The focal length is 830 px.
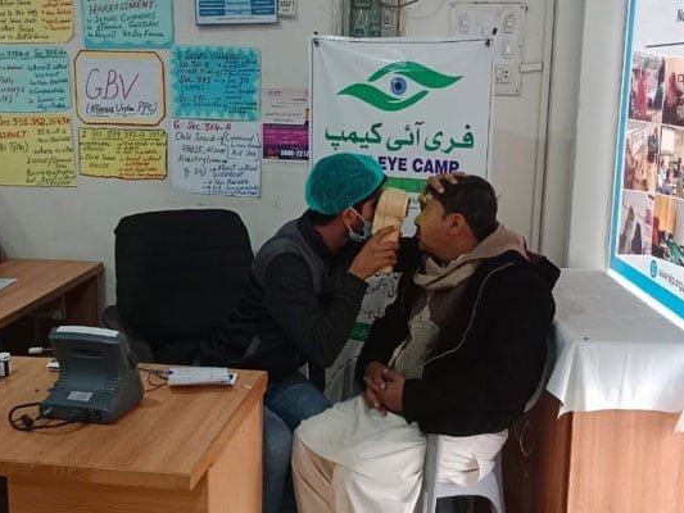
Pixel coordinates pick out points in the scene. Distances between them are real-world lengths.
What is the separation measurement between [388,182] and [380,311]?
466 millimetres

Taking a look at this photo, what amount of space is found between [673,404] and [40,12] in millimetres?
2664

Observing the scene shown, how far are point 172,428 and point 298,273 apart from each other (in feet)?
2.16

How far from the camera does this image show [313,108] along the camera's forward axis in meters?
2.94

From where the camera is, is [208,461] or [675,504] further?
[675,504]

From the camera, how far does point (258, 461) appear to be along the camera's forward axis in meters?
2.02

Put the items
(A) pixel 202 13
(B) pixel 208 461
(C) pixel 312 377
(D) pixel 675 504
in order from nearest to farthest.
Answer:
(B) pixel 208 461 < (D) pixel 675 504 < (C) pixel 312 377 < (A) pixel 202 13

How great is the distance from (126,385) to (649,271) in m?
1.65

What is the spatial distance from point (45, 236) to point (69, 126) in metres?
0.47

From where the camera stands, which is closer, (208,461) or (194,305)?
(208,461)

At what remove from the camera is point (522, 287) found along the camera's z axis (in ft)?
6.76

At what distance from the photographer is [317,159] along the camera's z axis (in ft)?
9.68

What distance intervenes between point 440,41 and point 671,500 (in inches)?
63.3

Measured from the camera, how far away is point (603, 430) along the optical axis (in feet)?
6.92

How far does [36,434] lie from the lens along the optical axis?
1642 mm

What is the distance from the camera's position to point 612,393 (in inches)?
81.2

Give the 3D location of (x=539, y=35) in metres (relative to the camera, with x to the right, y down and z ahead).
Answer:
(0.71, -0.80, 2.99)

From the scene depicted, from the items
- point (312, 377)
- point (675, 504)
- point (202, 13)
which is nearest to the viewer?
point (675, 504)

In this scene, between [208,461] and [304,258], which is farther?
[304,258]

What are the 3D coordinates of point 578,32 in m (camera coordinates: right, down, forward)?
(0.83, -0.79, 2.94)

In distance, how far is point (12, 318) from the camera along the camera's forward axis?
2638 mm

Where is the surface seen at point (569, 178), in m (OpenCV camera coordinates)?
(0.83, -0.28, 3.03)

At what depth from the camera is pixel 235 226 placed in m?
2.99
